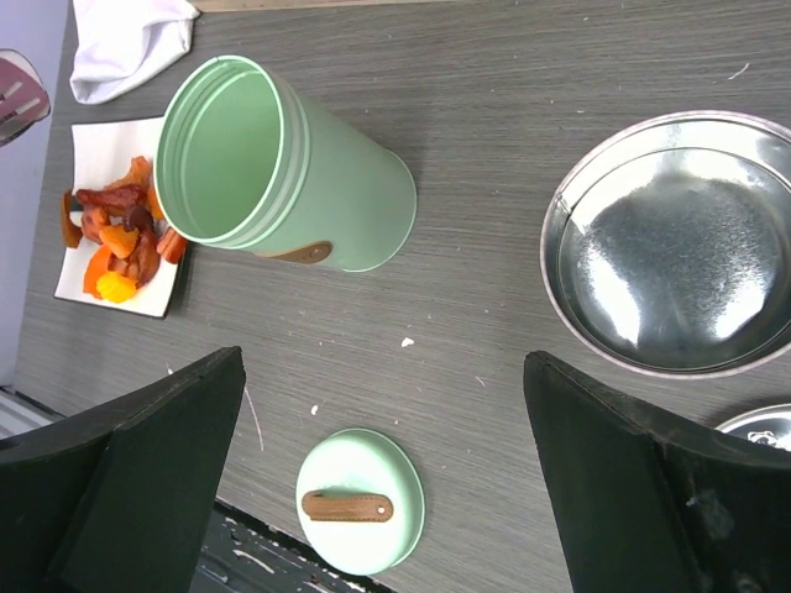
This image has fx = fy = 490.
distance from fingertips to the lid at (361, 505) (millimetres)	247
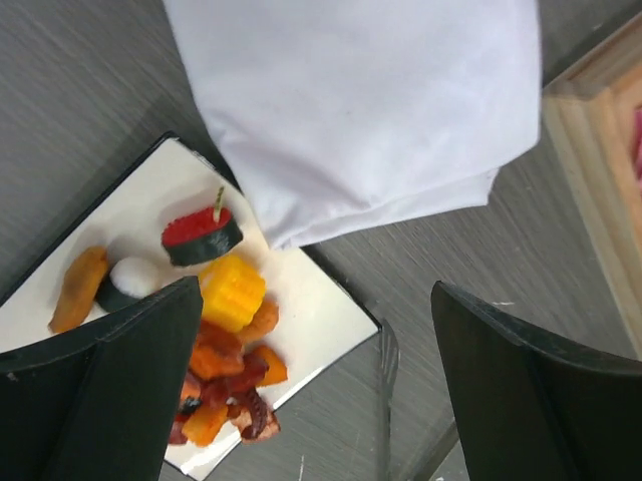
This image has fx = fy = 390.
distance from fingertips to the white plate at (322, 325) (millimetres)	169
